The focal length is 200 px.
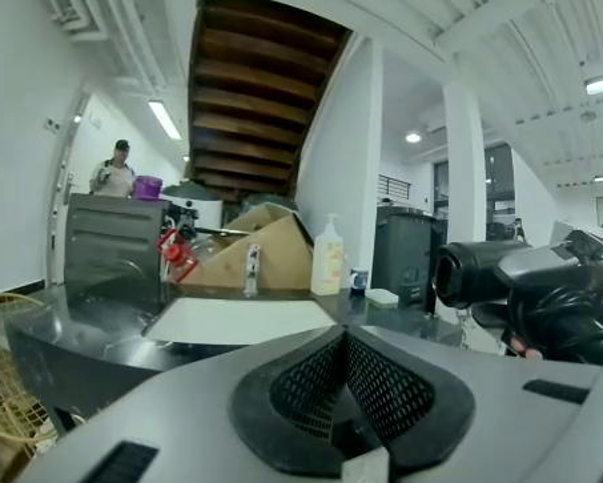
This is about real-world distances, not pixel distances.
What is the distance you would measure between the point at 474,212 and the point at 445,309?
2.520 ft

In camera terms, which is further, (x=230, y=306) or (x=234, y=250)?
(x=234, y=250)

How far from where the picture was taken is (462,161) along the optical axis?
3.927 ft

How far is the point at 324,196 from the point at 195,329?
1.543 metres

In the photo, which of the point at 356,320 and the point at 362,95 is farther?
the point at 362,95

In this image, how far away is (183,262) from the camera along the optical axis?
0.707 meters

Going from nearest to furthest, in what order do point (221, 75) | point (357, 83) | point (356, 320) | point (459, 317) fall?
point (356, 320), point (459, 317), point (357, 83), point (221, 75)

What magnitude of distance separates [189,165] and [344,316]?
265.3 centimetres

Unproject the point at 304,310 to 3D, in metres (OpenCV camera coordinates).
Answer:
(0.004, 0.207, 0.593)

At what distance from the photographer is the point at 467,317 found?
2.713ft

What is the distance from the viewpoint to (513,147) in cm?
172.7

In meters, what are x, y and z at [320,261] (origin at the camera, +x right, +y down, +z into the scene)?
(0.067, 0.075, 0.742)

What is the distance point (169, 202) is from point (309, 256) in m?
0.646

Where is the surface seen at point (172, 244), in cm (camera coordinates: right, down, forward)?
(-48.4, 1.5, 71.9)

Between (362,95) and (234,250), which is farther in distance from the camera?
(362,95)

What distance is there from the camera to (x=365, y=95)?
3.837 ft

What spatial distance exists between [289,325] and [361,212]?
85.6cm

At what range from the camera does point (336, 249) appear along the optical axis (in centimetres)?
74.4

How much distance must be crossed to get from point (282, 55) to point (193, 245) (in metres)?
1.710

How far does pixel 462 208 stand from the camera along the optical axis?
3.981 ft

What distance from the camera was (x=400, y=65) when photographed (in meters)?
1.773

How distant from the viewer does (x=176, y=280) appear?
676 mm

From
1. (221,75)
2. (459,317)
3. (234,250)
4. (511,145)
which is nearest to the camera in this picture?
(234,250)
